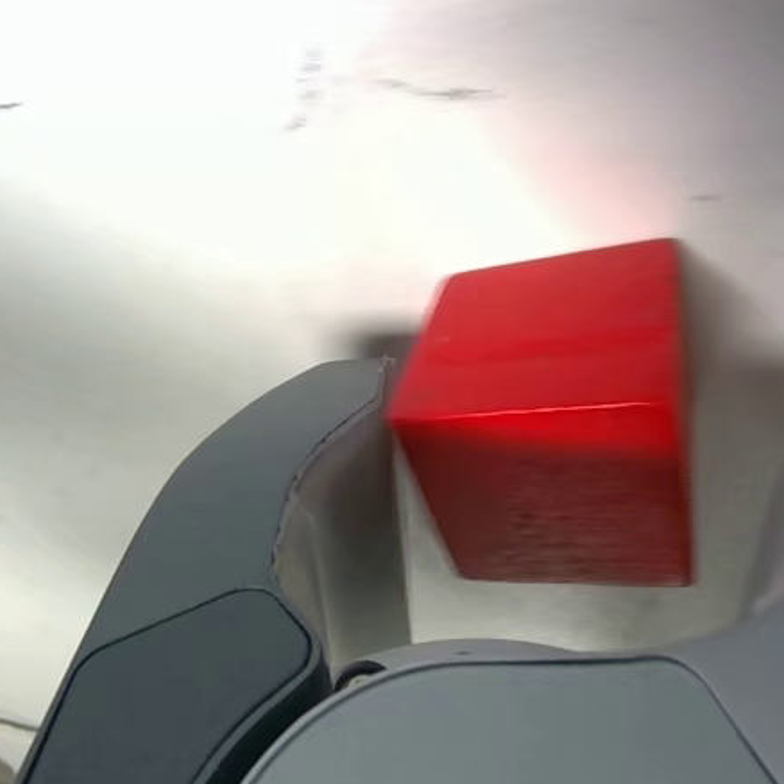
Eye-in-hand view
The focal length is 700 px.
Input: From this photo, how wide is the red cube? Answer in a sentence.
Output: Side to side, the width of the red cube is about 1.6 in.
